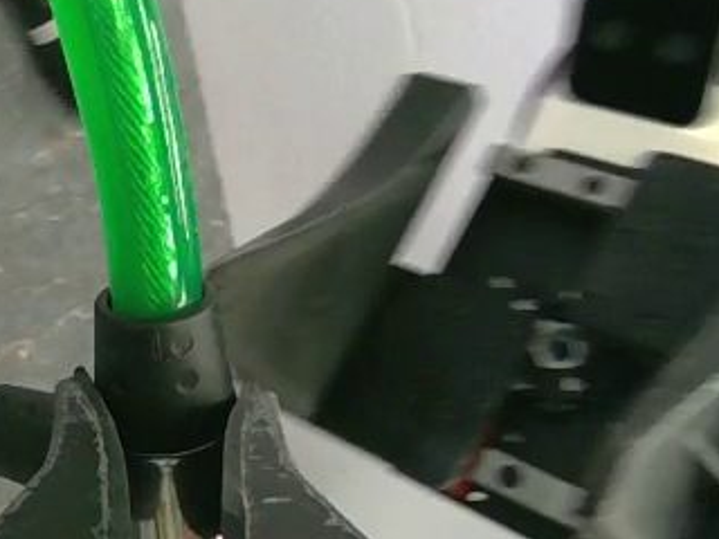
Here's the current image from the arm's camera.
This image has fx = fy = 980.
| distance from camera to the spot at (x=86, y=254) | 56.2 cm |
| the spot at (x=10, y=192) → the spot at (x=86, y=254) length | 7.3 cm |
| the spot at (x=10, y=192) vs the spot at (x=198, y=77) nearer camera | the spot at (x=10, y=192) |
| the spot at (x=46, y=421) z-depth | 14.7 cm |
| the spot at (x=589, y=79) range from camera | 28.6 cm |
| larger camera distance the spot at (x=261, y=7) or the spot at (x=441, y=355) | the spot at (x=261, y=7) |
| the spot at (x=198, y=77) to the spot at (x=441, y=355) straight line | 59.0 cm |
